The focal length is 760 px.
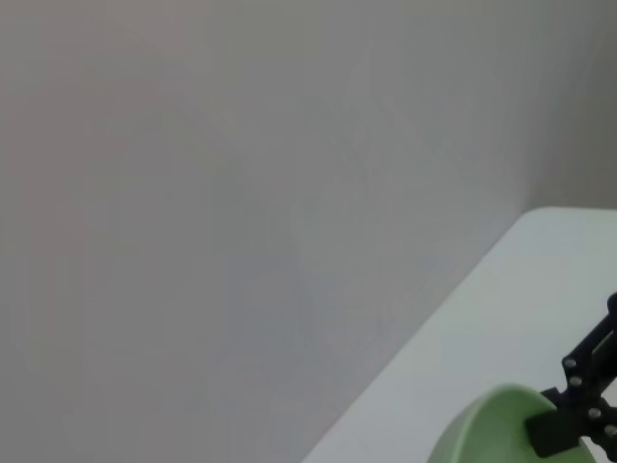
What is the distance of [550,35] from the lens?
0.850 m

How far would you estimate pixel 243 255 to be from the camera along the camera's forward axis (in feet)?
1.778

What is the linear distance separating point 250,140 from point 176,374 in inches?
6.65

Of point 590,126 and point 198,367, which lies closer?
point 198,367

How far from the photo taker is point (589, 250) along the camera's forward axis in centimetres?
76.4

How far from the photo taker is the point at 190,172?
498 millimetres

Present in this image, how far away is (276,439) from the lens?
0.595 m

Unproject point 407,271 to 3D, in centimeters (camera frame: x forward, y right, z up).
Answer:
(70.2, 9.2, -3.8)

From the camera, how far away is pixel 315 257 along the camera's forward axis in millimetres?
602

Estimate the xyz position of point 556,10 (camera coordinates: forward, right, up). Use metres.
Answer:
(0.853, 0.277, 0.247)

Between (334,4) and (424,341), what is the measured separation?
320 mm

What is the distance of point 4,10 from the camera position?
397 mm

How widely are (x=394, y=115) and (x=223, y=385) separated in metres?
0.275

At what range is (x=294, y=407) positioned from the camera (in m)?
0.606

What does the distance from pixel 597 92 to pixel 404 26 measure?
0.429 meters

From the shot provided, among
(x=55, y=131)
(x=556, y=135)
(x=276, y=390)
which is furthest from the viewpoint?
(x=556, y=135)

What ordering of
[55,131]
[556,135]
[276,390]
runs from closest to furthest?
[55,131], [276,390], [556,135]

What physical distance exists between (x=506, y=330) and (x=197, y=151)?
0.348 m

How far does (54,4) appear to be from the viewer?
415 millimetres

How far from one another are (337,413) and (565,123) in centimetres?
47.9

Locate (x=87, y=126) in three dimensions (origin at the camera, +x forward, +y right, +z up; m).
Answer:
(0.439, -0.127, 0.060)

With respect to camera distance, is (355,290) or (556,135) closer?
(355,290)

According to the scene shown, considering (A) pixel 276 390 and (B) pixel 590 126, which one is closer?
(A) pixel 276 390
